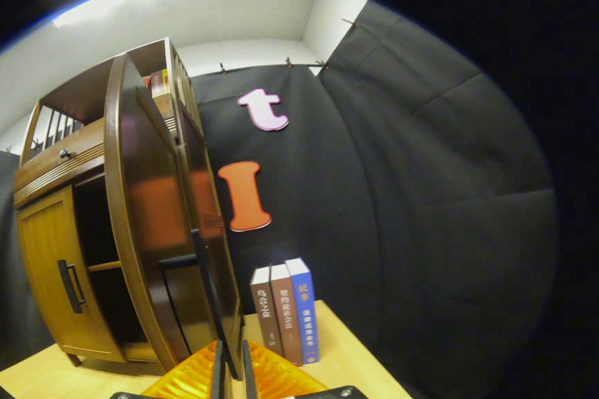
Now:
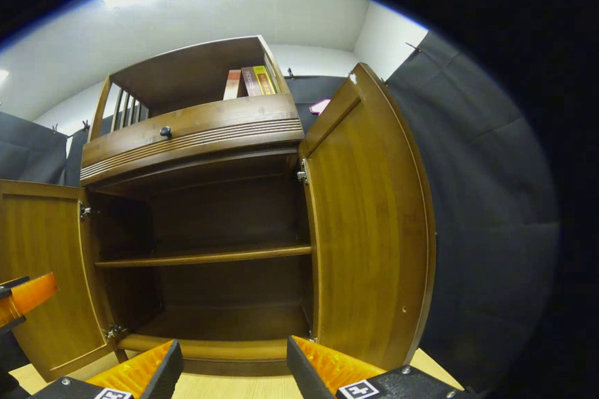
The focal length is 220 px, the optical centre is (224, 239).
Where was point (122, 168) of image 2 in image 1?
[39, 191]
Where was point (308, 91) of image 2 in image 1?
[241, 83]
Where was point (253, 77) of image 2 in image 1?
[160, 81]
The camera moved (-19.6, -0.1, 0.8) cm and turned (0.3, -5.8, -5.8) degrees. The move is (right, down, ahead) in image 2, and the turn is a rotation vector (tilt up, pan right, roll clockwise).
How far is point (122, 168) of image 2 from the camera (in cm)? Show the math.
Match in image 1: (39, 191)
Lens distortion: too large to triangulate
Depth ≈ 47.8 cm
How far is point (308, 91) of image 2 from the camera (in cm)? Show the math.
Match in image 1: (241, 83)
Lens distortion: too large to triangulate
Depth ≈ 85.5 cm
